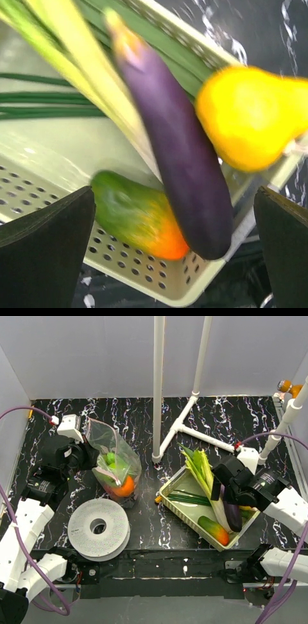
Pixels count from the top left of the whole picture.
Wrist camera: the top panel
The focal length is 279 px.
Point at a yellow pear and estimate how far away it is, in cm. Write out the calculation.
Position in the image: (255, 115)
Edge pixels: (213, 143), (291, 77)
Apparent span = √((291 − 213)² + (143 − 77)²) = 102 px
Actual span ≈ 6.6 cm
Depth = focal length × actual span ÷ apparent span = 279 × 6.6 ÷ 102 = 18.1 cm
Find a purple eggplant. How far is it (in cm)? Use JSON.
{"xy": [181, 148], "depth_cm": 19.7}
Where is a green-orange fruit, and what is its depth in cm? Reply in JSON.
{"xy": [139, 215], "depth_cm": 26.4}
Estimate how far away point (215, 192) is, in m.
0.206
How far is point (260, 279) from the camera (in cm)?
30.1
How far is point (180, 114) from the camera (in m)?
0.195
